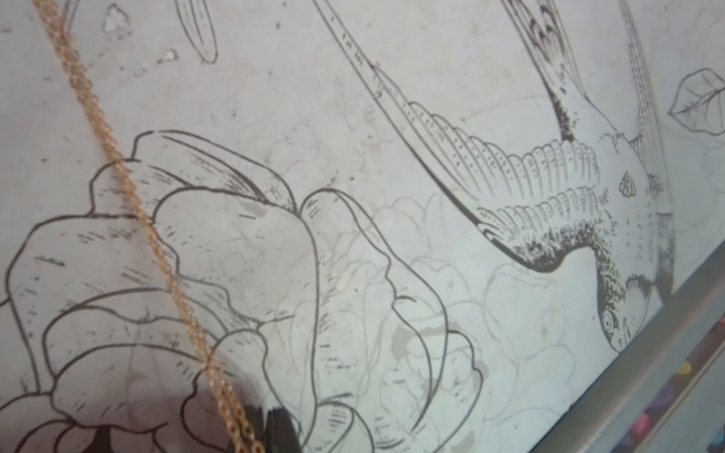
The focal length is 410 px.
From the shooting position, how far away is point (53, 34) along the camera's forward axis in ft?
0.253

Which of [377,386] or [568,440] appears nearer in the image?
[377,386]

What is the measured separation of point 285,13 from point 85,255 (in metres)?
0.077

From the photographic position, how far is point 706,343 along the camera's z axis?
0.629ft

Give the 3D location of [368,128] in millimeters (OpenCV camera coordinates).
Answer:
(0, -26, 119)

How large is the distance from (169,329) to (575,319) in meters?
0.131

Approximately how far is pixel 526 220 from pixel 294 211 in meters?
0.080

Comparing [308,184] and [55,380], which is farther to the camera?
[308,184]

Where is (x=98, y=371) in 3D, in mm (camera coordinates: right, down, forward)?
(-58, 30, 82)

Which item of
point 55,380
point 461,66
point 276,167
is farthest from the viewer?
point 461,66

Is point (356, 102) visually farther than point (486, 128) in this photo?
No

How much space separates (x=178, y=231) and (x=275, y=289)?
0.091ft

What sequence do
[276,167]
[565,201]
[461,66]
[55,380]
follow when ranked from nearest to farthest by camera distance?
[55,380] < [276,167] < [461,66] < [565,201]

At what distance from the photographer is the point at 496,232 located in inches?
5.58

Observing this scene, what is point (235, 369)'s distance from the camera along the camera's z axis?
98 mm

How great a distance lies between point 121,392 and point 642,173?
0.186m

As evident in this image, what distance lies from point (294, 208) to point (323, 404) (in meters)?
0.048

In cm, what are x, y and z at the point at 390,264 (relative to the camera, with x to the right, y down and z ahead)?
(0.6, 1.0, 12.2)

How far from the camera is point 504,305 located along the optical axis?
143 millimetres

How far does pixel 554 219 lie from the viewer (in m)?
0.155

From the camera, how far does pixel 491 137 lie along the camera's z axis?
14.2 centimetres

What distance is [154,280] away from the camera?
88mm

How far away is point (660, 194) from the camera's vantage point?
0.183 m
